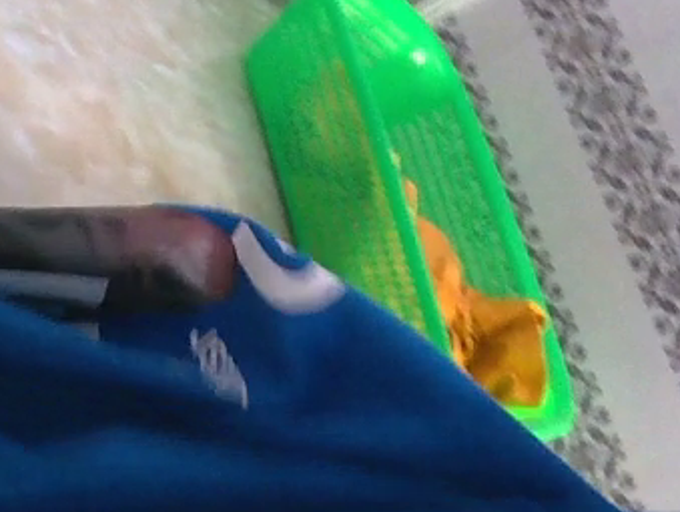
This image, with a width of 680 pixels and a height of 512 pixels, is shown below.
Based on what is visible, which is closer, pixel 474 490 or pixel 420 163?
pixel 474 490

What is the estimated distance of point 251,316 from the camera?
0.166m

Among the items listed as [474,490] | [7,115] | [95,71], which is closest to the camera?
[474,490]

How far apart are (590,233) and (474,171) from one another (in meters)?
0.124

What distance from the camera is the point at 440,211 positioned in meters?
0.722

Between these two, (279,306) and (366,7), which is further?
(366,7)

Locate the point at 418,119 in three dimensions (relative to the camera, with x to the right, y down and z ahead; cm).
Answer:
(7.2, -12.7, 74.7)

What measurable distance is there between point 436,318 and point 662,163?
1.197 ft

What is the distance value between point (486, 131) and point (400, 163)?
0.108 meters

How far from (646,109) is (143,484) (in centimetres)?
68.0

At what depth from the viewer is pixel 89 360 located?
0.158m

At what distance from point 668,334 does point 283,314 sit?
61.4 centimetres

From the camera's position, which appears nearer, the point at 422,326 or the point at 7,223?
the point at 7,223

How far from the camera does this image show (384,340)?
15.8cm

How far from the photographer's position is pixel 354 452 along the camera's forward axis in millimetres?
149

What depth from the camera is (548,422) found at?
59.8 centimetres

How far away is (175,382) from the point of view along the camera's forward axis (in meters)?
0.158

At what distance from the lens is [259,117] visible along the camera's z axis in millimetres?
577

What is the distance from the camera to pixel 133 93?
45.8 centimetres

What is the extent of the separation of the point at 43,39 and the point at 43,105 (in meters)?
0.044

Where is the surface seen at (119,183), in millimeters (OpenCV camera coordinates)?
(-117, -38, 414)

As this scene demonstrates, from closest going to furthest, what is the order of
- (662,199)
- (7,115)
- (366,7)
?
1. (7,115)
2. (366,7)
3. (662,199)

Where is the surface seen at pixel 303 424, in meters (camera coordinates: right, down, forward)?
(-0.007, 0.033, 0.154)
